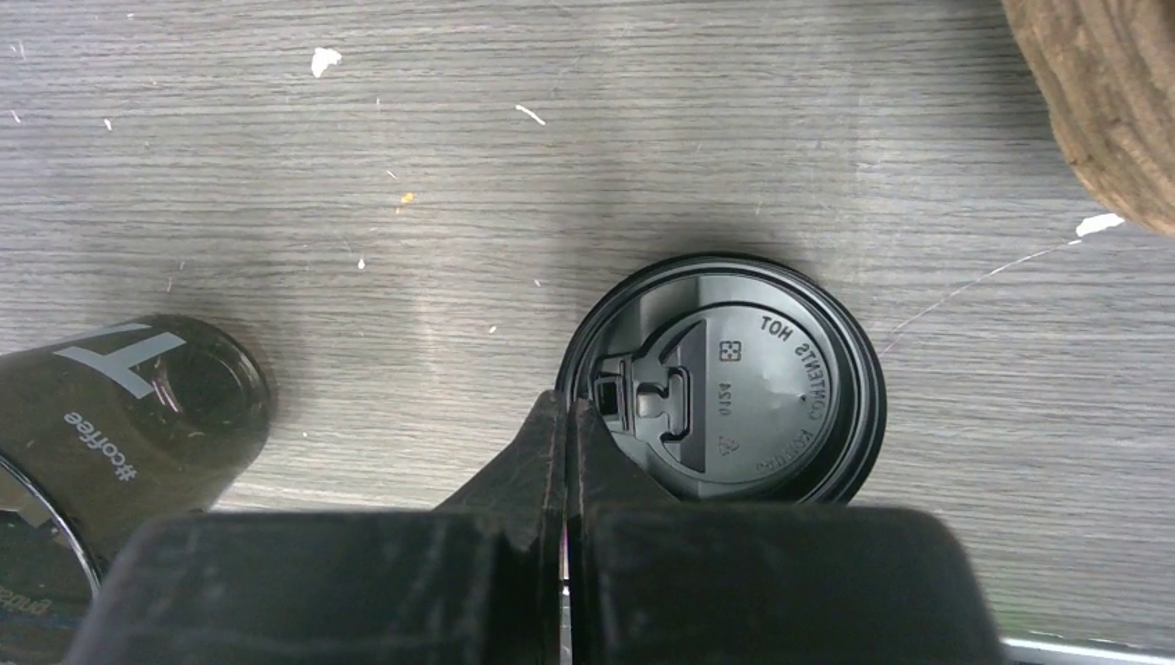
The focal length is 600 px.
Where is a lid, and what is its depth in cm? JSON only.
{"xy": [723, 366], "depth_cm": 16.3}
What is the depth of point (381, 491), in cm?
23.9
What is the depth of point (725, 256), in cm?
15.5
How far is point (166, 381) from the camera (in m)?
0.179
